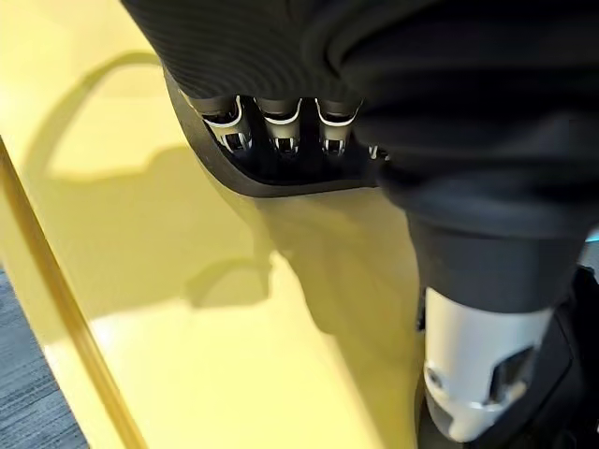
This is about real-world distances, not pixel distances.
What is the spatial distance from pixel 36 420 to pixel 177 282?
0.617 m

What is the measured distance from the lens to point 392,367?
14.9 centimetres

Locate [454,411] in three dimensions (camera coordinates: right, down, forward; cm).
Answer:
(3.9, 4.4, 7.7)

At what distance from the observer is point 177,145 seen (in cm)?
14.2

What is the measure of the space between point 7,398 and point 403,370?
67.6 centimetres

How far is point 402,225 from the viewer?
0.162 metres

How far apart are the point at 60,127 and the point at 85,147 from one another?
1.4 cm

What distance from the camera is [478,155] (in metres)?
0.047

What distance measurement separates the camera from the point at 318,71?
67mm

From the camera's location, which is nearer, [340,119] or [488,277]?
[488,277]

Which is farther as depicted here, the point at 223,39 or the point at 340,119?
the point at 340,119

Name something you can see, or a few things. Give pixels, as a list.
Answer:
- yellow shelf (168, 310)

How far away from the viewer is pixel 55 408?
1.670ft

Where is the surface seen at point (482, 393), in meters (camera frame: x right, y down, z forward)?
(0.043, 0.037, 0.071)

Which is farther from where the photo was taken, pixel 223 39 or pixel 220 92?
pixel 220 92

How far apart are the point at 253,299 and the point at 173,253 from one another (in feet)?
0.138

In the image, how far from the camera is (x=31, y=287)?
0.382 feet

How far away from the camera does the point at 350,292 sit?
0.490 feet
